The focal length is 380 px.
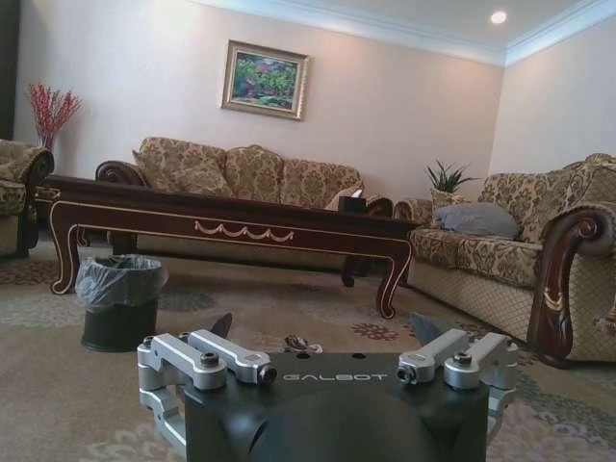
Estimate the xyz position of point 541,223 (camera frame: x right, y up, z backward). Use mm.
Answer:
(1456, 58, -2285)

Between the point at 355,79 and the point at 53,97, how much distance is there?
283.7cm

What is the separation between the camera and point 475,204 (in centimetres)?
247.4

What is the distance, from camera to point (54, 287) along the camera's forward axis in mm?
1637

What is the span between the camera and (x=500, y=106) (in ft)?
13.54

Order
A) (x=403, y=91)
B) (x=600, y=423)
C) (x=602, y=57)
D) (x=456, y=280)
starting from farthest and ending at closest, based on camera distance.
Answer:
(x=403, y=91) → (x=602, y=57) → (x=456, y=280) → (x=600, y=423)

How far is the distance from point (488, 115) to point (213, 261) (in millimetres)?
3368

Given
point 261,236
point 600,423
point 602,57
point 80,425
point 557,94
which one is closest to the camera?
point 80,425

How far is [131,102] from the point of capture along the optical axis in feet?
11.59

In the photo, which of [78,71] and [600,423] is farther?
[78,71]

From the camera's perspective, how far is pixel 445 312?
7.151ft

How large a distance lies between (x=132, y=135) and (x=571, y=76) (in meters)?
3.98

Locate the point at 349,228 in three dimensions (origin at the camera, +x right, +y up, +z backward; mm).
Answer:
(226, 23, -1832)

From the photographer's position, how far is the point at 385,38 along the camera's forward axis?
387.8 centimetres

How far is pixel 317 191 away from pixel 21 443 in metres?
3.01

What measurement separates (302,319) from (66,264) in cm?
106.6

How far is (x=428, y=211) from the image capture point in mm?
2764

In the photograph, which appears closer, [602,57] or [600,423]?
[600,423]

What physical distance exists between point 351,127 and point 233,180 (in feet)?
4.50

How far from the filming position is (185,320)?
59.59 inches

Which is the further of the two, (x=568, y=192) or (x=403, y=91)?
(x=403, y=91)

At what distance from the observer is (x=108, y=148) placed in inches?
139.33

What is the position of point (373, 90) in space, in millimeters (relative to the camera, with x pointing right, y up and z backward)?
(735, 1477, -3904)
